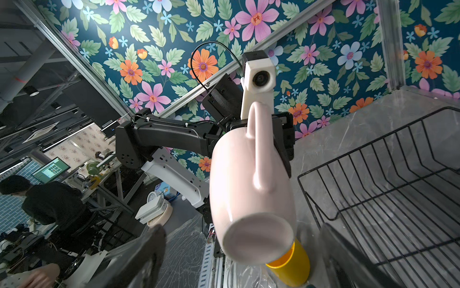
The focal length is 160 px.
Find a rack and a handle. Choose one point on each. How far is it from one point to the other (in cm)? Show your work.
Rack: pixel (385, 192), depth ≈ 37.5 cm
Handle: pixel (259, 132), depth ≈ 13.0 cm
Offset in the image plane ≈ 34.3 cm
Depth offset = 37.5 − 13.0 = 24.5 cm
Distance = √(offset in the image plane² + depth offset²) = √(34.3² + 24.5²) = 42.2 cm
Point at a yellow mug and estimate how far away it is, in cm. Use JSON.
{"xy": [291, 267], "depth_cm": 30.7}
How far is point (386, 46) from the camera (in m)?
0.588
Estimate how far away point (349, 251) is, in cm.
6.9
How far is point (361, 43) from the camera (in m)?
0.597
